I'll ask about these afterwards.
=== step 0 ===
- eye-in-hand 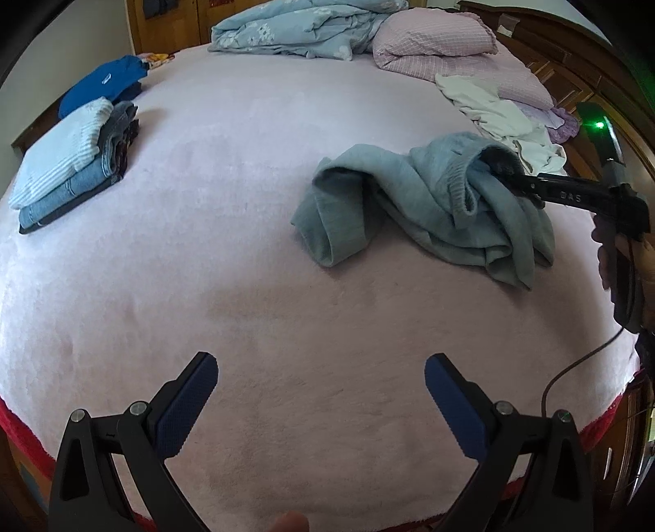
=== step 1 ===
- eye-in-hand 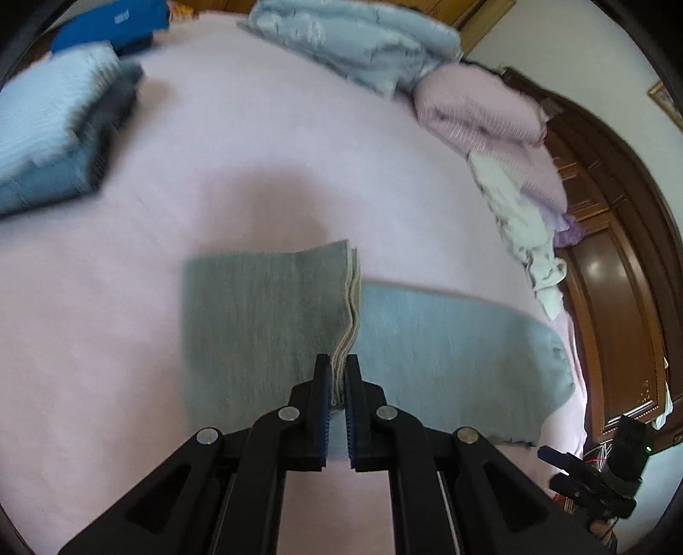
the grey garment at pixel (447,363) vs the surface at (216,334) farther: The grey garment at pixel (447,363)
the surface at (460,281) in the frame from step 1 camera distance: 30.9 cm
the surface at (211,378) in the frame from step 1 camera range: 14.5 cm
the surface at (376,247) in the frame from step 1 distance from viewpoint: 25.9 cm
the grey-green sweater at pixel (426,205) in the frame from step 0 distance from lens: 20.7 cm
